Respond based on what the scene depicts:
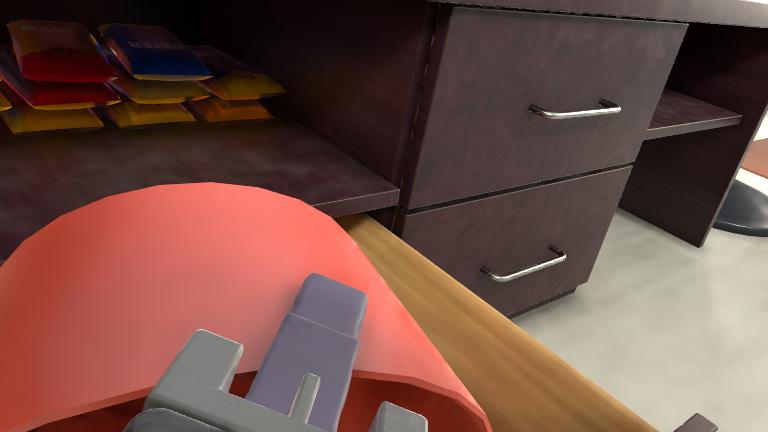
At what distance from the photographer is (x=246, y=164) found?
58.1 cm

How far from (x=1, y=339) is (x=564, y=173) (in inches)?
26.71

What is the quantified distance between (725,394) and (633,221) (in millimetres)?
547

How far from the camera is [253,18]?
2.469 ft

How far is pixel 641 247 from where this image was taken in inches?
48.33

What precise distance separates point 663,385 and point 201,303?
0.798 meters

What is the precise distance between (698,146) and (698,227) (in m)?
0.165

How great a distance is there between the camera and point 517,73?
0.624 m

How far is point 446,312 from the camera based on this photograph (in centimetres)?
55.7

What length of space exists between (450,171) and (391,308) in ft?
1.248

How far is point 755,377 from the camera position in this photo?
35.41 inches

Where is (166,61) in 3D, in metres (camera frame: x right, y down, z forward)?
(-0.207, -0.147, 0.589)

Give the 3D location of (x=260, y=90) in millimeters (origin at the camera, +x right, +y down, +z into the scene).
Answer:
(-132, -134, 662)

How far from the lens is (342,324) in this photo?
20.5 centimetres

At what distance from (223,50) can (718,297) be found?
3.043 ft

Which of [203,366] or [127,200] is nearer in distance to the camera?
[203,366]

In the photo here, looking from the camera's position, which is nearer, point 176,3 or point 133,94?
point 133,94

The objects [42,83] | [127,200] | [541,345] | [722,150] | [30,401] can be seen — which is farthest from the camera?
[722,150]

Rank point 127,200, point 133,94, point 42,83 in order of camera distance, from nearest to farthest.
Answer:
point 127,200
point 42,83
point 133,94

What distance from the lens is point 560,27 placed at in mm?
635

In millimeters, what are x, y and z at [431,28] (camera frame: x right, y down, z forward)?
(42, -165, 546)

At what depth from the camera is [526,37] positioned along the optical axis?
60.7 cm

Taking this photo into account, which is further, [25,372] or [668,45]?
[668,45]
